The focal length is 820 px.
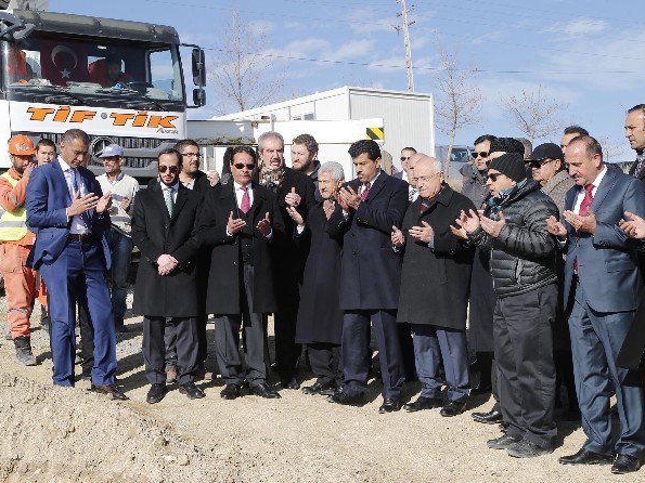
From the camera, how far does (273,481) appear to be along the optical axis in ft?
15.2

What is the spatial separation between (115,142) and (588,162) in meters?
7.45

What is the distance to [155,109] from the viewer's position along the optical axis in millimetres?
11195

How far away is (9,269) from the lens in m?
8.03

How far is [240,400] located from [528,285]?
106 inches

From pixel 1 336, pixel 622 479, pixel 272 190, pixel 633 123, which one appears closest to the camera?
pixel 622 479

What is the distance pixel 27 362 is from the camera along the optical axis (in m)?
7.97

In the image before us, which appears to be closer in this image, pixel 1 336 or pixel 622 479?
pixel 622 479

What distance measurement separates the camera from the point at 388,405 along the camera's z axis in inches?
247

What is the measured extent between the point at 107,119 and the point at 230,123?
2554mm

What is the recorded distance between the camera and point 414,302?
6134 mm

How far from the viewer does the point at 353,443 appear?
5502 mm

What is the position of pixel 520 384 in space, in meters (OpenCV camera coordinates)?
(1.26, 0.91, 5.24)

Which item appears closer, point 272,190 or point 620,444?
point 620,444

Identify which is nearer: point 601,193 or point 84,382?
point 601,193

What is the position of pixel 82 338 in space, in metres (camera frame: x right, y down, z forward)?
(-2.20, 0.89, 7.54)

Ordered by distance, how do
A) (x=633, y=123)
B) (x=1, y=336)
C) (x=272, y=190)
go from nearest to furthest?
(x=633, y=123)
(x=272, y=190)
(x=1, y=336)

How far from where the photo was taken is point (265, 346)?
6876 millimetres

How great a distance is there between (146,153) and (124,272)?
2.70 metres

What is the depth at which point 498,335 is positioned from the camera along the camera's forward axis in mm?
5364

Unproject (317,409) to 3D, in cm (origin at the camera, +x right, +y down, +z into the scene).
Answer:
(-4, 131, 640)

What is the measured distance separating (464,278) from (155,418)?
2.54m

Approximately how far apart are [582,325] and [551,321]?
0.23 meters
